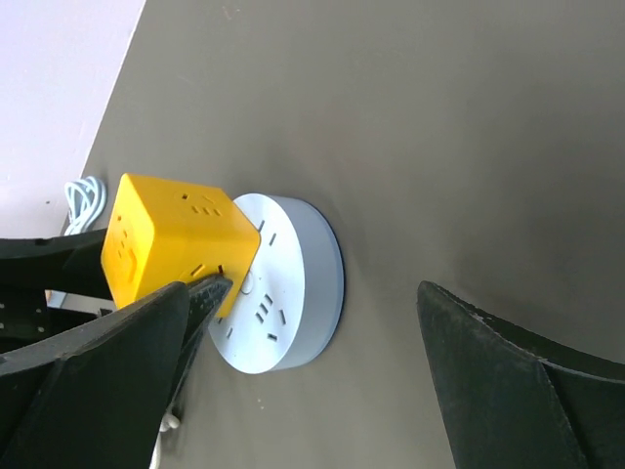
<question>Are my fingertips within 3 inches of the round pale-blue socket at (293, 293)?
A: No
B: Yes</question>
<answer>B</answer>
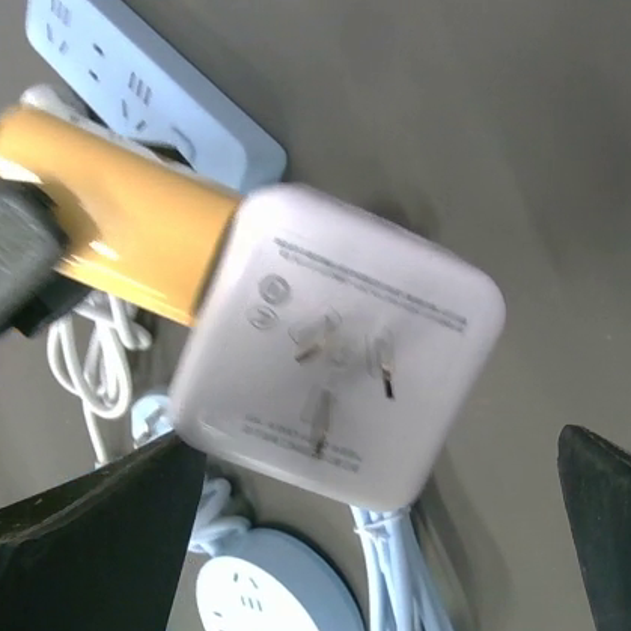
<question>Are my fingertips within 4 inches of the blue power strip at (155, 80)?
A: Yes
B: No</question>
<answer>B</answer>
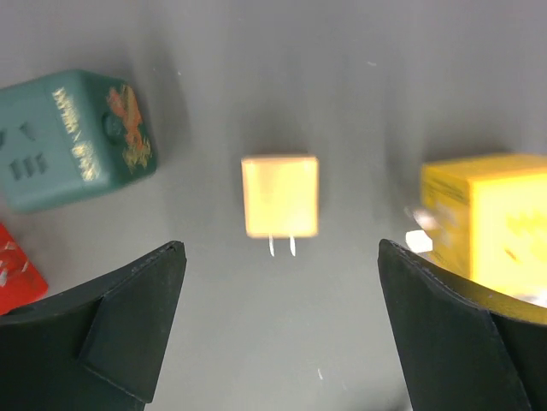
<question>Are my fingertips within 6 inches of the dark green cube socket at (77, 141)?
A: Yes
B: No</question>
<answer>A</answer>
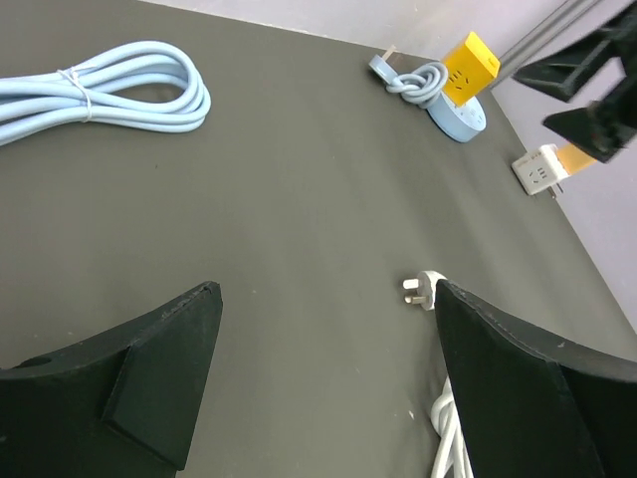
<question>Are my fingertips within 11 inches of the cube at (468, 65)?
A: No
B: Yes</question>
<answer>A</answer>
